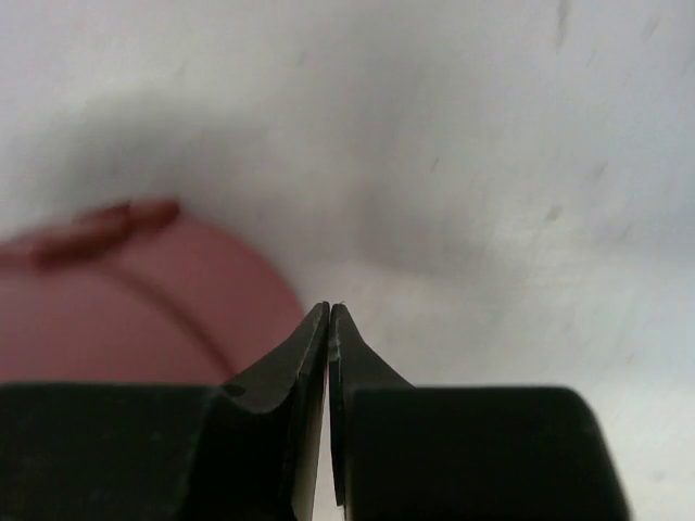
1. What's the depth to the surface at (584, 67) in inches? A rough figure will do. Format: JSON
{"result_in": 6}
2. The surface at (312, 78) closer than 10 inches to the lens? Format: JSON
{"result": true}
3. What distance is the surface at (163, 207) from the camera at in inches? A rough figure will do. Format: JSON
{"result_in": 8}
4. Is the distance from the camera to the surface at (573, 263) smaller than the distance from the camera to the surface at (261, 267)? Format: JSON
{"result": true}
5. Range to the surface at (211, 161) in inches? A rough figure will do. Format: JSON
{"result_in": 8}
